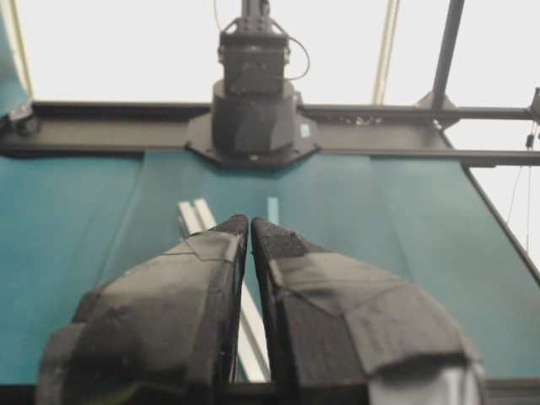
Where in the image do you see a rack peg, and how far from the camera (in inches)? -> rack peg not visible
How much distance separates the camera from the spot at pixel (445, 78)? -> 38.6 inches
Give the pixel coordinates of a rail. -> (253, 333)
